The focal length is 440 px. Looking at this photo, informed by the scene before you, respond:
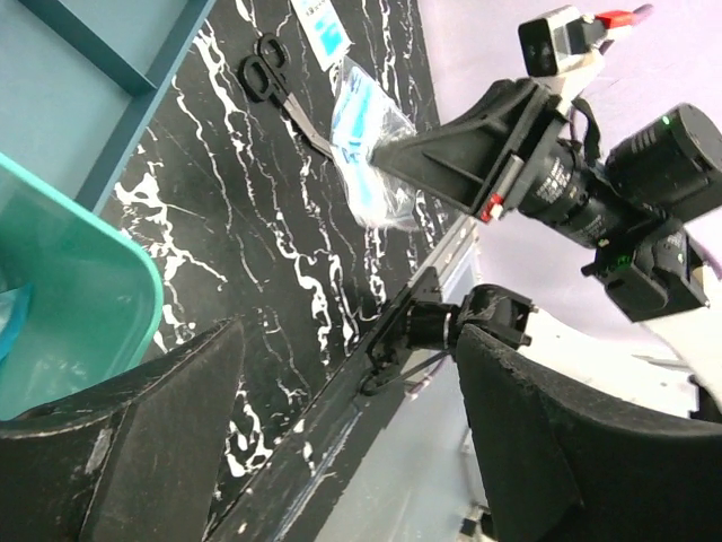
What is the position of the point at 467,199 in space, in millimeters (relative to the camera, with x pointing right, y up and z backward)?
(82, 53, -315)

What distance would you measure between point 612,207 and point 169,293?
327 mm

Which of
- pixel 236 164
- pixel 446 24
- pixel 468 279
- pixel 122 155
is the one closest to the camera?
pixel 122 155

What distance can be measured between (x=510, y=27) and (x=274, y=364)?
1.743ft

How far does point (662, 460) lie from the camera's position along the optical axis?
4.9cm

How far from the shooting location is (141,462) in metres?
0.080

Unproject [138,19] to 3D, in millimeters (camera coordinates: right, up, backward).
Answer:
(-133, 158, -271)

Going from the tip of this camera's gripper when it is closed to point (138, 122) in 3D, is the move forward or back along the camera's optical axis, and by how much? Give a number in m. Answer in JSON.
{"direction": "forward", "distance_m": 0.099}

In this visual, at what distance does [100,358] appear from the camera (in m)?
0.155

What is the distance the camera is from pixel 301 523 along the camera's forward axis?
0.417m

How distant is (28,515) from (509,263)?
2.658ft

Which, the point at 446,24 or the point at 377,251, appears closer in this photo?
the point at 377,251

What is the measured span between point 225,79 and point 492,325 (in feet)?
1.168

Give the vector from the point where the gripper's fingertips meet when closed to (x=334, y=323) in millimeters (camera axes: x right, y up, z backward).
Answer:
(-17, -32, -305)

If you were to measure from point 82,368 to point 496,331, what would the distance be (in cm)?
41.1

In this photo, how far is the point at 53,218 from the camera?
13.8 cm

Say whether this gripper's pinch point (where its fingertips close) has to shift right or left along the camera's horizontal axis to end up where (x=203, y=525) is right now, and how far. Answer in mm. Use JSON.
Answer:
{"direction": "left", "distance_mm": 37}

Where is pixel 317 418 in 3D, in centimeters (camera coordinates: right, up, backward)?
(-3.5, -14.3, -43.9)

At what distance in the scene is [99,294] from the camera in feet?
0.550

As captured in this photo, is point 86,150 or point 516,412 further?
point 86,150

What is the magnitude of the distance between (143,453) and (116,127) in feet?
0.781

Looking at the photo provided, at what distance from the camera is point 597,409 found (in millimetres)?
75

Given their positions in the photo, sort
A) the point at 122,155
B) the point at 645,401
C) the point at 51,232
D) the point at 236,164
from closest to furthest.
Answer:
the point at 51,232
the point at 122,155
the point at 236,164
the point at 645,401

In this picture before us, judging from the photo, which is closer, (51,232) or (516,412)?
(516,412)

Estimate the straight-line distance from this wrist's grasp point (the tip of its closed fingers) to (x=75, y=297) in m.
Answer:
0.115

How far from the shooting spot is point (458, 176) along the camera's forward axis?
314 mm

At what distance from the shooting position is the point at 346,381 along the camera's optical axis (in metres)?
0.479
